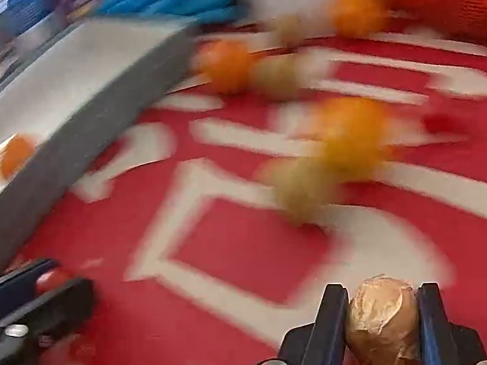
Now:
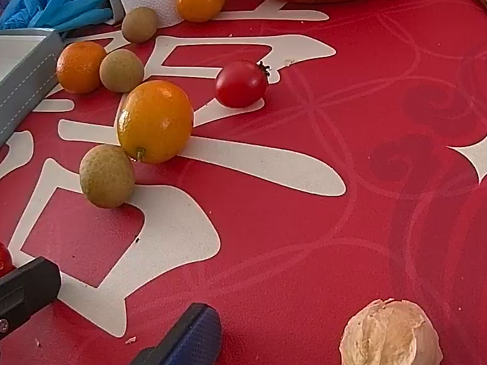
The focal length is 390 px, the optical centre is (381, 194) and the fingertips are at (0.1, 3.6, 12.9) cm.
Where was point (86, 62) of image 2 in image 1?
[237, 63]
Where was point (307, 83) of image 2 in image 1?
out of view
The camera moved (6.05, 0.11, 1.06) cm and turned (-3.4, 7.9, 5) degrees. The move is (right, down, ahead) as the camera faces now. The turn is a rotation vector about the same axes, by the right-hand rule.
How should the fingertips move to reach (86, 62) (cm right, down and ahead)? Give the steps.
Match in image 1: (237, 63)
Lens distortion: too large to triangulate
Estimated depth: about 16.8 cm
Right of the camera: about -17.1 cm
Down from the camera: about -7.7 cm
From the fingertips = (right, down, depth) - fingertips = (-17.1, -7.7, 16.8) - (0.1, 3.6, 12.9) = (-17.2, -11.3, 3.9) cm
Between the fingers? no
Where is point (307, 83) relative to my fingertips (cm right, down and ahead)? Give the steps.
Match in image 1: out of view, so can't triangulate
Estimated depth: about 17.8 cm
Right of the camera: about -3.5 cm
Down from the camera: about -5.3 cm
From the fingertips = (right, down, depth) - fingertips = (-3.5, -5.3, 17.8) - (0.1, 3.6, 12.9) = (-3.6, -8.9, 4.9) cm
Between the fingers? no
